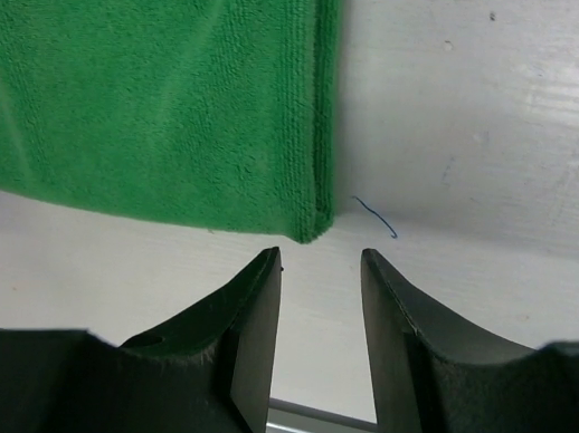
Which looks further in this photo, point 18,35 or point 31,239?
point 31,239

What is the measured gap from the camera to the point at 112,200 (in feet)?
0.601

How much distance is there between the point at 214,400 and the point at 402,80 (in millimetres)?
113

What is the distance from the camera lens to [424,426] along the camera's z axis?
2.37 inches

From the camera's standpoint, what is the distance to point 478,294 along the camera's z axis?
17.3 centimetres

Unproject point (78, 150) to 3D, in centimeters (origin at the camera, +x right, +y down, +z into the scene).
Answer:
(-8.1, -2.6, 17.4)

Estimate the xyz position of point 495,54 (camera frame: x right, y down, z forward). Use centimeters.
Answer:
(6.1, -4.8, 12.5)

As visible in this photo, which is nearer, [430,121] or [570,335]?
[430,121]

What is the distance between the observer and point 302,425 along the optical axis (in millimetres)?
261

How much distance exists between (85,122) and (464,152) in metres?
0.137

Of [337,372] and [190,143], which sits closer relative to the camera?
[190,143]

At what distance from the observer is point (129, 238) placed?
22.2 cm

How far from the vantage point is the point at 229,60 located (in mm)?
136

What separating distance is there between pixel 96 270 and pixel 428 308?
204mm

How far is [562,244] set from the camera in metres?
0.150

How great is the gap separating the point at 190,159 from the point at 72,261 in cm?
12.9

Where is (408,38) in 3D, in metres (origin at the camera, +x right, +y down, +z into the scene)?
(0.037, -0.055, 0.131)

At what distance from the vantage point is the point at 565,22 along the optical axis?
115mm

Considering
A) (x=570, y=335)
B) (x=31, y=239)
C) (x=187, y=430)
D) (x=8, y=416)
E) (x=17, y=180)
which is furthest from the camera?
(x=31, y=239)

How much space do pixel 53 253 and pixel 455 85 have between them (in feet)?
0.732

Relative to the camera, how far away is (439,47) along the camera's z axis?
0.129m

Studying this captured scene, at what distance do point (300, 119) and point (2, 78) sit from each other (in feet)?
0.374

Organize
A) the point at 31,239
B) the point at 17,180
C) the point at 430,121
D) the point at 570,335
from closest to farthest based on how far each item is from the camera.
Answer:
the point at 430,121, the point at 570,335, the point at 17,180, the point at 31,239
